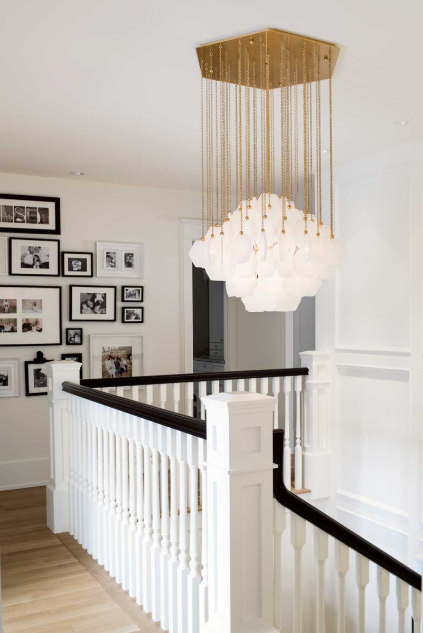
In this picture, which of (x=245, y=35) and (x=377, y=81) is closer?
(x=245, y=35)

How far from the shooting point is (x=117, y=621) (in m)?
2.80

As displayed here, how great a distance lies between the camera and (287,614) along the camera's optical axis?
3.73 meters

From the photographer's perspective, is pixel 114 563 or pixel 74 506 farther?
pixel 74 506

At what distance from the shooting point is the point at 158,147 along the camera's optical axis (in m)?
4.53

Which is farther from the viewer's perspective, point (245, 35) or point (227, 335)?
point (227, 335)

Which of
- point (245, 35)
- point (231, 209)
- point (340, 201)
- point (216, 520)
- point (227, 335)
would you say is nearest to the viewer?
point (216, 520)

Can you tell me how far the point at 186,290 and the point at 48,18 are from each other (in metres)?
3.67

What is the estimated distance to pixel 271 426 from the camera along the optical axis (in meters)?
2.08

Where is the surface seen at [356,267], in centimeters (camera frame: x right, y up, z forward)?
(117, 40, 488)

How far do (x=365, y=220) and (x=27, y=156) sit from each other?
8.88 feet

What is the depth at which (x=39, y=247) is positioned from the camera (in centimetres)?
538

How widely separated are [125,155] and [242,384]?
2000 mm

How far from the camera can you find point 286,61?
2986 mm

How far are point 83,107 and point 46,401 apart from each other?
109 inches

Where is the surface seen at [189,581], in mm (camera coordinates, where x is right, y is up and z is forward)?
(-86, -1058, 2422)

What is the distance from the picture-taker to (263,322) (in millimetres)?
6988

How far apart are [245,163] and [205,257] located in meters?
1.96

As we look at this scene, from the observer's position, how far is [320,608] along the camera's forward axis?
2.24 m

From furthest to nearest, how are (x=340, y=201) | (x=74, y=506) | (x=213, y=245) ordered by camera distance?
(x=340, y=201), (x=74, y=506), (x=213, y=245)

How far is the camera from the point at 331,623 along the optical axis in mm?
4246

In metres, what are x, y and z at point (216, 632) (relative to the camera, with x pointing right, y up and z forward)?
(0.02, -1.06, 2.04)

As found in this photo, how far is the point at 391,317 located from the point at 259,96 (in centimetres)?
197
